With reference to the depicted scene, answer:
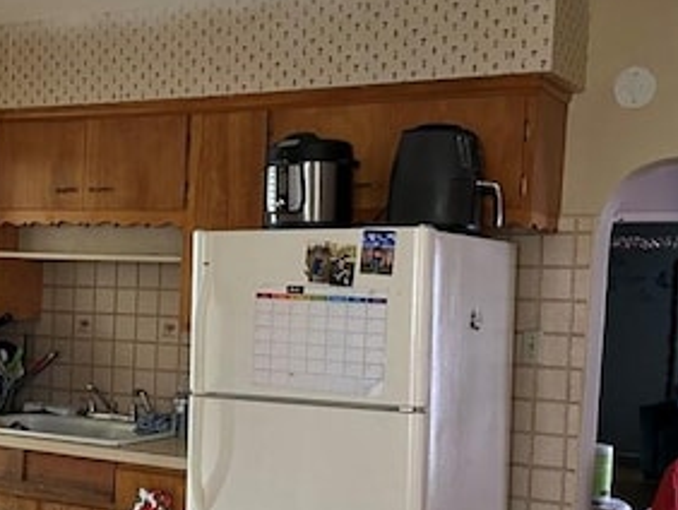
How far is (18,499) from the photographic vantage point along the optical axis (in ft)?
12.3

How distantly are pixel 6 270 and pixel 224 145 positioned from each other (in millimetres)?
1132

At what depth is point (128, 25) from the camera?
3.91 meters

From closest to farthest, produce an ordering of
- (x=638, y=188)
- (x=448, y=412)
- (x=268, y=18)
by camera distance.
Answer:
(x=448, y=412), (x=268, y=18), (x=638, y=188)

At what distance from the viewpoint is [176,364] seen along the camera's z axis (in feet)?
13.8

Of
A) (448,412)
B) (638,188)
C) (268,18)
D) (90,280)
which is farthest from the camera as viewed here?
(638,188)

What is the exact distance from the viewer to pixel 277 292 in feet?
9.93

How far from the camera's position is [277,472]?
3.01 meters

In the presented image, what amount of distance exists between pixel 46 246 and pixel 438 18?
1.72 m

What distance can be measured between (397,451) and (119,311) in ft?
5.97

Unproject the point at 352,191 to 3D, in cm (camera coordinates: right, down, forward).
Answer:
(4, -19, 344)

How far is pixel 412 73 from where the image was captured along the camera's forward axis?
3.42m

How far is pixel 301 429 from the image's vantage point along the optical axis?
2.98 metres

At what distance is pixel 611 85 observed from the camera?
11.4ft

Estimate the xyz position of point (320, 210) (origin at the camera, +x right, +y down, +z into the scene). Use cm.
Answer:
(-5, -13, 328)

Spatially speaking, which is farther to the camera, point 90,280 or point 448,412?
point 90,280

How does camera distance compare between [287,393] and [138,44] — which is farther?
[138,44]

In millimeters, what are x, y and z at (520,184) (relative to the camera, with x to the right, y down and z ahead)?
(506, -196, 3289)

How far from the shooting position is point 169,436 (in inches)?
154

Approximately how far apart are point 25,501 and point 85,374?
77 cm

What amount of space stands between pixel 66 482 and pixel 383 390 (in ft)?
4.38

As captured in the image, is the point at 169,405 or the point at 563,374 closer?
the point at 563,374

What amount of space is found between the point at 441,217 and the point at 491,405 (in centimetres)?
57
